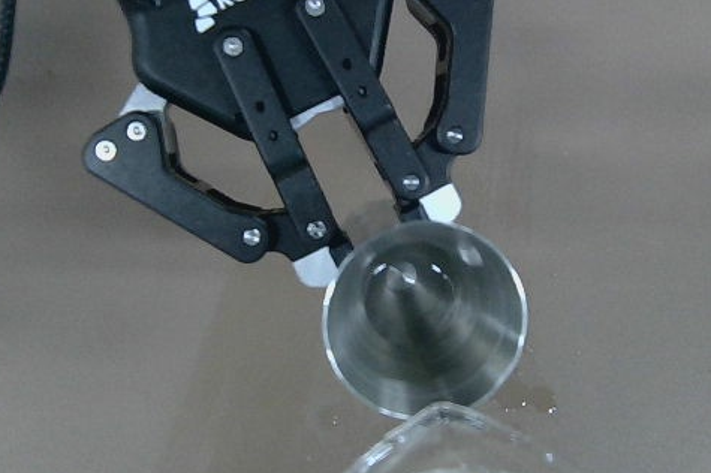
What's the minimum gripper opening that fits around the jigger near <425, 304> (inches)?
1.9 in
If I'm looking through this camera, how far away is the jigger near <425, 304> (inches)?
7.6 in
